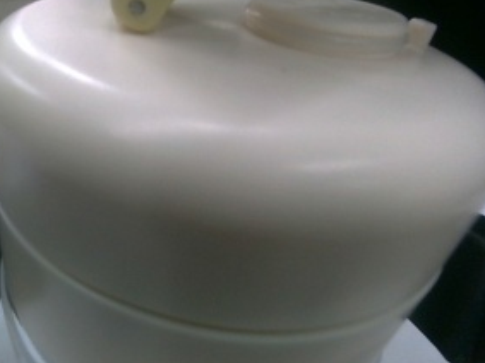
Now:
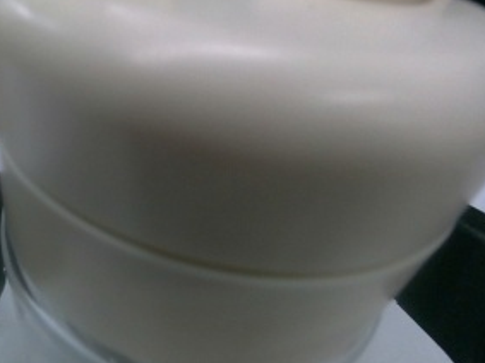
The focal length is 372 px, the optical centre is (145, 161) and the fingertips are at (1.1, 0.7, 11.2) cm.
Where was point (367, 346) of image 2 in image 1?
out of view
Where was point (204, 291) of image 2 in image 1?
[198, 344]
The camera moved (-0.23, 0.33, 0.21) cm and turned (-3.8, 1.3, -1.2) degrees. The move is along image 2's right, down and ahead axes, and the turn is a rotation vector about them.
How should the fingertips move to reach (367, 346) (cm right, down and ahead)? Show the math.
In image 1: out of view, so can't triangulate
Estimated depth ≈ 13.0 cm
Right of the camera = (x − centre x) × depth ÷ focal length = (367 − 145) × 13.0 ÷ 372 = 7.8 cm
Down from the camera = (y − centre y) × depth ÷ focal length = (346 − 161) × 13.0 ÷ 372 = 6.5 cm
Offset = (right, down, depth) − fingertips = (7.8, 6.5, 13.0) − (1.1, 0.7, 11.2) = (6.7, 5.8, 1.8) cm
Is that point where the fingertips would close? no
